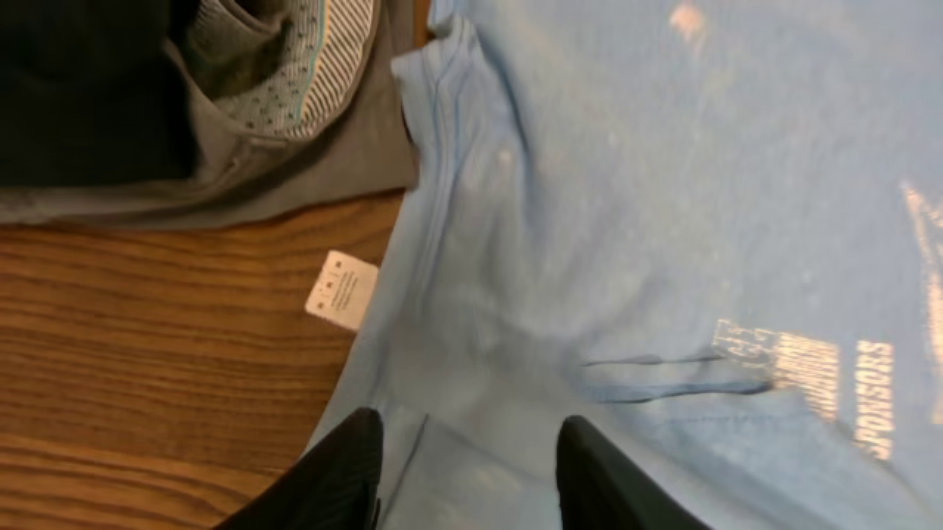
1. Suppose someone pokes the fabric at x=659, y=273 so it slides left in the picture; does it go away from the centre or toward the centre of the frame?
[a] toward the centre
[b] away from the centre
a
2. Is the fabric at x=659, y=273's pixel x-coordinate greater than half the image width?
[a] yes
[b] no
a
